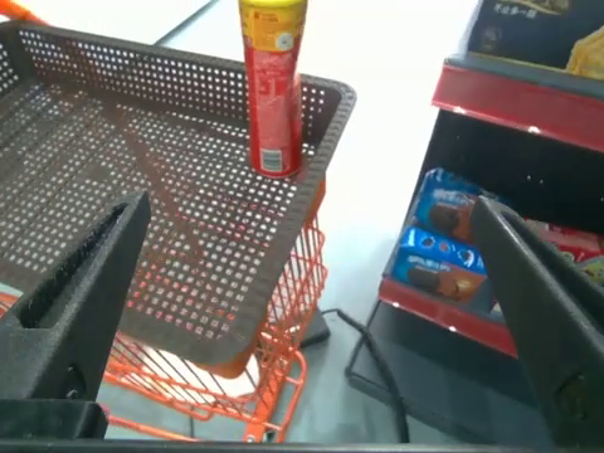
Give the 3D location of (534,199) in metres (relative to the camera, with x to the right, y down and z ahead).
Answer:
(0.386, -0.045, 0.716)

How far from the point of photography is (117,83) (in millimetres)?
564

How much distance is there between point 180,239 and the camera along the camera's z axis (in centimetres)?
43.3

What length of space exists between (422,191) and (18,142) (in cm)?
63.4

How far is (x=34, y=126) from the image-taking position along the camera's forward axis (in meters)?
0.538

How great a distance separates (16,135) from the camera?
0.526m

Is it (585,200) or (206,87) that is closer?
(206,87)

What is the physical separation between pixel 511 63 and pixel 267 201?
27.7cm

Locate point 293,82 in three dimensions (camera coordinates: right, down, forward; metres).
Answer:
(-0.008, -0.137, 0.398)

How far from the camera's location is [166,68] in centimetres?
53.0

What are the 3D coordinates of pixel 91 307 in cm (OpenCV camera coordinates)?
(-4.5, 1.7, 8.5)

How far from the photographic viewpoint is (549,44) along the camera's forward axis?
392 millimetres

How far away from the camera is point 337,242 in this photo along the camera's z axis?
133.1 cm

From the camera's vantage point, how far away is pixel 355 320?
1109 mm

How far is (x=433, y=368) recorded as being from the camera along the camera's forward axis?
3.349ft

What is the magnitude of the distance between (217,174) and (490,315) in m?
0.496

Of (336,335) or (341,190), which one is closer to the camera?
(336,335)

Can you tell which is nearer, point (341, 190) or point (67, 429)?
point (67, 429)

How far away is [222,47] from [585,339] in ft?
6.807

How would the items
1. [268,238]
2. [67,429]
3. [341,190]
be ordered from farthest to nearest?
1. [341,190]
2. [268,238]
3. [67,429]

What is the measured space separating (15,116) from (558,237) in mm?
819

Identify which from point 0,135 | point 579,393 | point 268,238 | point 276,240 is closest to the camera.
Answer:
point 579,393

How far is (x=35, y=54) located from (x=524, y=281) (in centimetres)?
69.9
